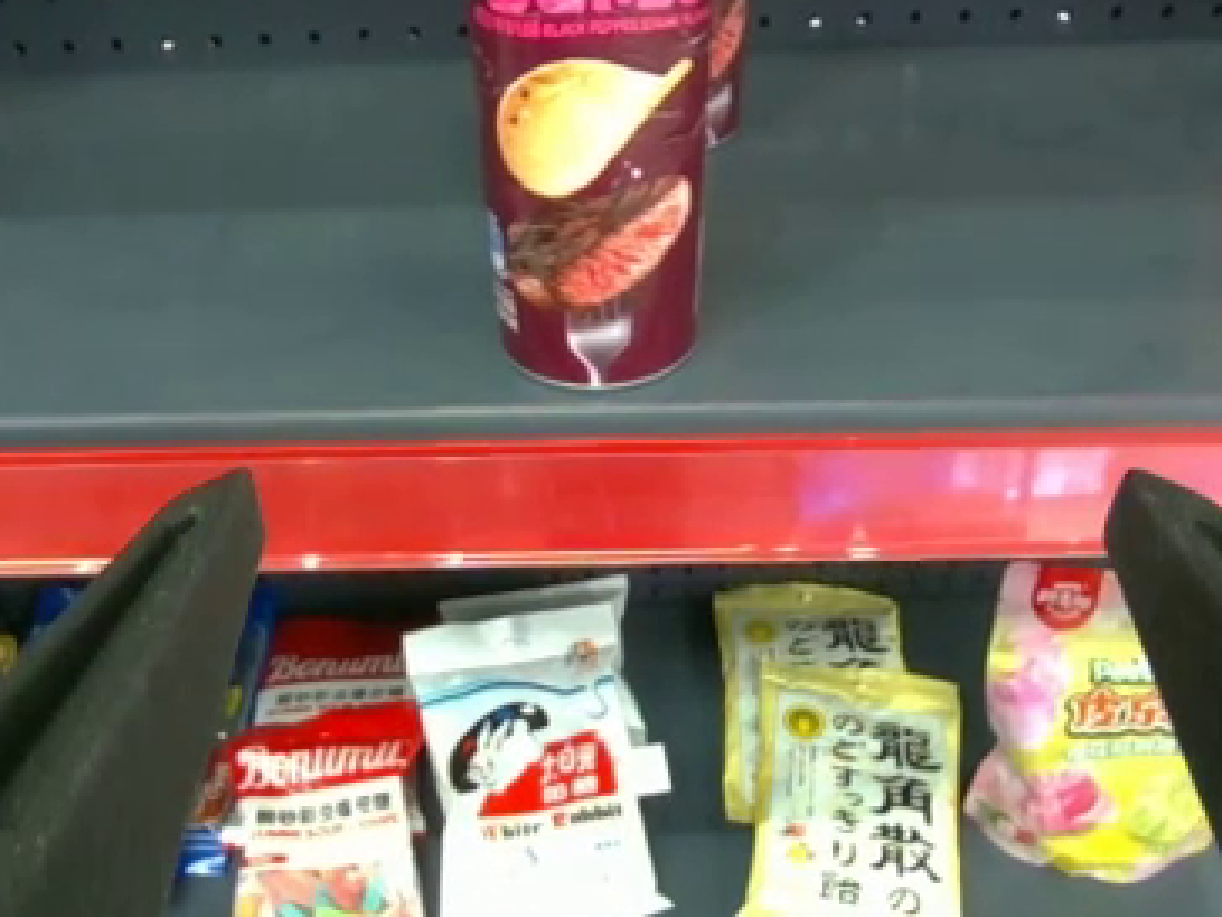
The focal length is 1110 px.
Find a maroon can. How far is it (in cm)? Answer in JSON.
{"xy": [585, 8], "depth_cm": 26.5}
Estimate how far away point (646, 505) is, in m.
0.34
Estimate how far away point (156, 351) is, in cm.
36.9
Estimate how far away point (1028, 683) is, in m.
0.61
